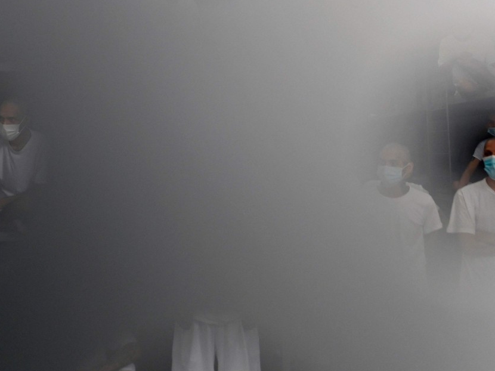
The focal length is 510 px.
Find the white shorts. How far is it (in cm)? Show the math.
Position in the image: (212, 351)
Opposite edges: (172, 359), (259, 357)
Apparent size = sqrt((259 - 172)^2 + (359 - 357)^2) = 87 px
Physical size ≈ 46.0 cm
Distance from the camera = focal length * physical size / apparent size = 510 * 46.0 / 87 = 269.7 cm
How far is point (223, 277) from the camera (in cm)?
270.4
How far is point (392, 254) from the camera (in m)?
2.704
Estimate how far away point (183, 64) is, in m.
2.743
